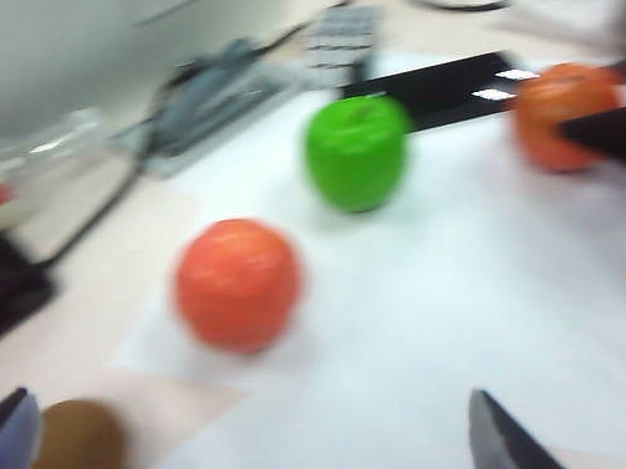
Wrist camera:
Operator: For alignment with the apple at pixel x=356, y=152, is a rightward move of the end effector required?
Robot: Yes
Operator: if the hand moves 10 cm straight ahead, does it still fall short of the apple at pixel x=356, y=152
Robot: Yes
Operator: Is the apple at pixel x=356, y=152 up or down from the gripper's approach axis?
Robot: Down
